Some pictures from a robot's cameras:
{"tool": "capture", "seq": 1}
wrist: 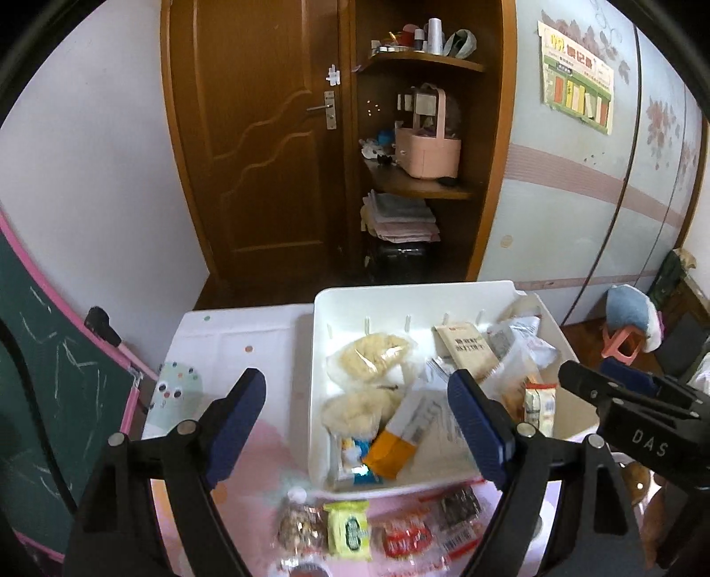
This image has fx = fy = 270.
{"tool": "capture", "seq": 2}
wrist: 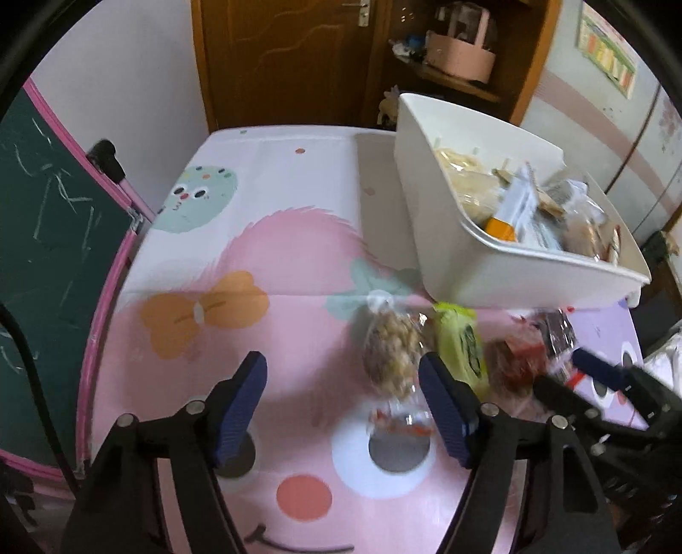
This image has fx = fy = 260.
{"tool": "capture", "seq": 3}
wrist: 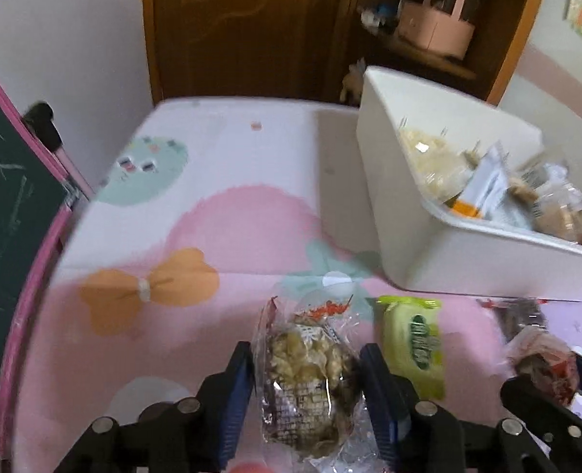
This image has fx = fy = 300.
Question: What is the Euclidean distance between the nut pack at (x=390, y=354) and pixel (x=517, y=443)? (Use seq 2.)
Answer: The real-world distance between the nut pack at (x=390, y=354) and pixel (x=517, y=443) is approximately 9.7 centimeters.

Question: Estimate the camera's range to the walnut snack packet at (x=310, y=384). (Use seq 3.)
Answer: The walnut snack packet at (x=310, y=384) has a depth from the camera of 8.5 centimeters.

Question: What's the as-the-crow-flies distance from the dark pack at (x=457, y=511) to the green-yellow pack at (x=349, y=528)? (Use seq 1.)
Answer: The vector from the dark pack at (x=457, y=511) to the green-yellow pack at (x=349, y=528) has a length of 11.0 centimeters.

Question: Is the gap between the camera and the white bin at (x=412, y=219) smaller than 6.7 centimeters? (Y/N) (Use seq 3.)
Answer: N

